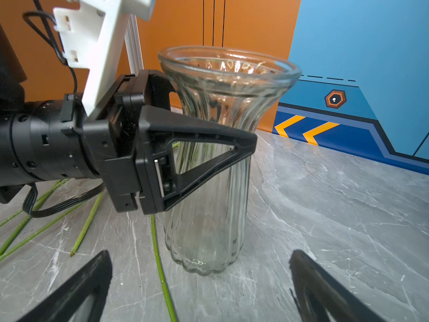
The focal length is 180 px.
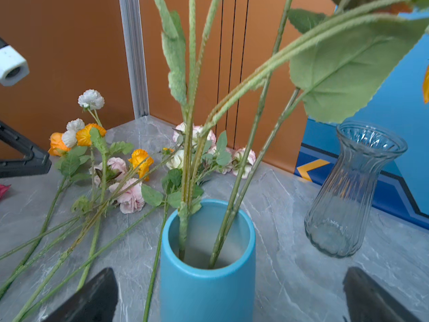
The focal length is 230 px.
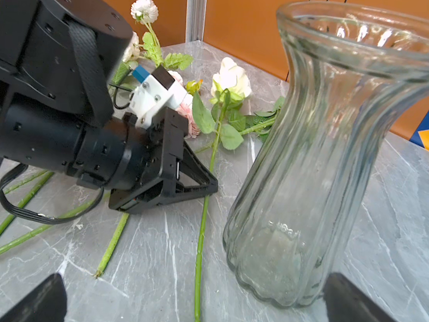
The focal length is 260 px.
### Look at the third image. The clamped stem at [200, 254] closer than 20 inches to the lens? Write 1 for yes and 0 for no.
1

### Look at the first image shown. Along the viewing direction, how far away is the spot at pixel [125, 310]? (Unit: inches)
7.9 inches

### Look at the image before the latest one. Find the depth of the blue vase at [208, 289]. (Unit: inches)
6.1 inches

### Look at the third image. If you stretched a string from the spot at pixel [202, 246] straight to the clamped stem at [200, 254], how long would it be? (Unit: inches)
0.3 inches

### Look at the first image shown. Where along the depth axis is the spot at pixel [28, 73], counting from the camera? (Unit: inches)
19.0 inches

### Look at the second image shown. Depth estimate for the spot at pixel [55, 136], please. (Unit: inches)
24.0 inches

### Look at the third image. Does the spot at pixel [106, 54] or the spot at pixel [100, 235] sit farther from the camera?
the spot at pixel [100, 235]

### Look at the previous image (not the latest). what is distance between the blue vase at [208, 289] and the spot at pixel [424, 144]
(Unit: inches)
21.1 inches

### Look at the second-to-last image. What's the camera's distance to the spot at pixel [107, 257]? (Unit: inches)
16.0 inches

